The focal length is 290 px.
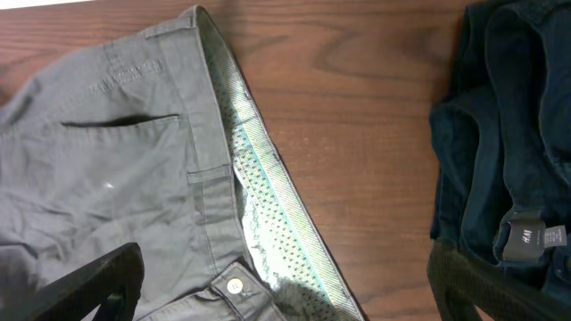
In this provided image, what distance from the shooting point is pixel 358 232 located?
11.13 inches

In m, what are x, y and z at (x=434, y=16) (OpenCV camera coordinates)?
(0.148, -0.139, 0.279)

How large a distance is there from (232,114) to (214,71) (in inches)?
2.06

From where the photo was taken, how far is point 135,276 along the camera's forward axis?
91 mm

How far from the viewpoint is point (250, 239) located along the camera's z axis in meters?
0.30

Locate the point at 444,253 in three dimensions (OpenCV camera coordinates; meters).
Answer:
(0.049, 0.029, 0.087)

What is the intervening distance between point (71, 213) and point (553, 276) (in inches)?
18.62

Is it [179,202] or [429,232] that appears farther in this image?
[179,202]

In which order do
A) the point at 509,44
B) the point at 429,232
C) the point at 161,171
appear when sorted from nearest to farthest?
1. the point at 509,44
2. the point at 429,232
3. the point at 161,171

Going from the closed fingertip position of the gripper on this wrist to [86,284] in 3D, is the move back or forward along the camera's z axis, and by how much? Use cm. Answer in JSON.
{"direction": "back", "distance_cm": 2.6}

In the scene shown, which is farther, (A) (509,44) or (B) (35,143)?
(B) (35,143)

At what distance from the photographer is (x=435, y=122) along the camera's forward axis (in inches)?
9.64

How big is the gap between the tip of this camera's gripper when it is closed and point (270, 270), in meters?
0.22

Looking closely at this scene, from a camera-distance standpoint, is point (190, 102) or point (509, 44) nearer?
point (509, 44)

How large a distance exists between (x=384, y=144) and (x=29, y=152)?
1.347 ft

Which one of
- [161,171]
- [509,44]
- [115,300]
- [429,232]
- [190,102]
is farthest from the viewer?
[161,171]

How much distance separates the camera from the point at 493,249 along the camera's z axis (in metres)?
0.22

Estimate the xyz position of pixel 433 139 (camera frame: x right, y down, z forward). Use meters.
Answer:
(0.133, -0.017, 0.255)

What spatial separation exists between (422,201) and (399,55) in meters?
0.14

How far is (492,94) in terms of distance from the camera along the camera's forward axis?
0.709ft

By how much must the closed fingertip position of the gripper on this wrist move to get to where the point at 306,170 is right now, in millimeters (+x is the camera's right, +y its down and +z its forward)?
(25, -23, 202)

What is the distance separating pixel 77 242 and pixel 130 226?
0.07m

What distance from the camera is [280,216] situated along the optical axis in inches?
11.75

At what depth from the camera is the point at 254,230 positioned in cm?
30.4

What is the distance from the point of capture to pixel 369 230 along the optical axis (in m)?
0.28

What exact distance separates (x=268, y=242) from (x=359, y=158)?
0.415 ft

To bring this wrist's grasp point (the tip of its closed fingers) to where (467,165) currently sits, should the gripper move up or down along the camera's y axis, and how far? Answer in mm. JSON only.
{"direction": "up", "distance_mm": 29}
